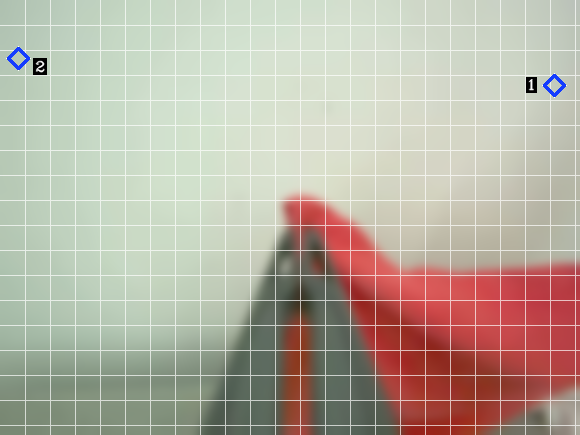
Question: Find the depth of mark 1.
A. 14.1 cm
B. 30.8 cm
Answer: B

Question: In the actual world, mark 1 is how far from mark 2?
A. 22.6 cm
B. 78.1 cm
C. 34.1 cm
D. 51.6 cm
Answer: D

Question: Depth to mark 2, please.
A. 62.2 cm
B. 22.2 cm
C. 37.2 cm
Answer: B

